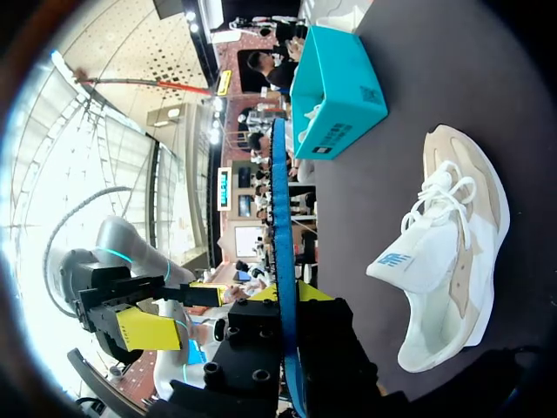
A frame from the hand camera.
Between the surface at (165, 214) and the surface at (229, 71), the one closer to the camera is the surface at (229, 71).
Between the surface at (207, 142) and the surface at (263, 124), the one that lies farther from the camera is the surface at (207, 142).
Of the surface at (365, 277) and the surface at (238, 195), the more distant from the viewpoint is the surface at (238, 195).
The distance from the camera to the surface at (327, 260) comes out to 0.7 metres.
